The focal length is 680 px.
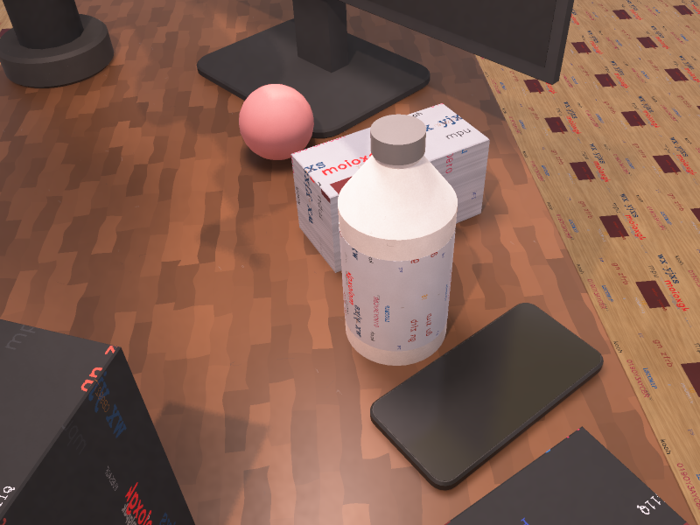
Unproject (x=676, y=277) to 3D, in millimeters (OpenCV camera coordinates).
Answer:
(794, 37, 1653)

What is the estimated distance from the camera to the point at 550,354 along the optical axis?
0.440 meters

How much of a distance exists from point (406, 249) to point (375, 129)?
68 mm

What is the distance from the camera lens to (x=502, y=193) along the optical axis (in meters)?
0.576

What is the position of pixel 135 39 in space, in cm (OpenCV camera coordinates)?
(-25.9, -26.8, 82.0)

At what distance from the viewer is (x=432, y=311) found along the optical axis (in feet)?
1.387

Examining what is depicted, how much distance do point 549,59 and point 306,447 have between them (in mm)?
327

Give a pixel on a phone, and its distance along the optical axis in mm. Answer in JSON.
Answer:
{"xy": [484, 394], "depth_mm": 420}

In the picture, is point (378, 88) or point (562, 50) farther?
point (378, 88)

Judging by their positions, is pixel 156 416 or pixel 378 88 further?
pixel 378 88

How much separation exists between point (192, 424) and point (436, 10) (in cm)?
37.6

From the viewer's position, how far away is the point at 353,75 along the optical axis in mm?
715

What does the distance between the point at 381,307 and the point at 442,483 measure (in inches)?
4.19

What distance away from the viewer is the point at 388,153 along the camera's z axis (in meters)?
0.359

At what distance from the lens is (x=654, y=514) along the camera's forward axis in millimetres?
294

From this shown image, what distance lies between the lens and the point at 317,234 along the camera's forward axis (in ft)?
1.702

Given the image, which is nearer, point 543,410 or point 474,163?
point 543,410

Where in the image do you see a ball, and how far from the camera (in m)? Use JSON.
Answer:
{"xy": [276, 122], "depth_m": 0.577}

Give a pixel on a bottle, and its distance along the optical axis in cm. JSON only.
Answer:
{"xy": [396, 247], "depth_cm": 37.6}

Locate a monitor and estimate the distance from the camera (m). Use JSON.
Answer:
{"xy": [377, 69], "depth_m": 0.722}

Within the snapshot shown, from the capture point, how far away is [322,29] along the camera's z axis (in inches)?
27.37
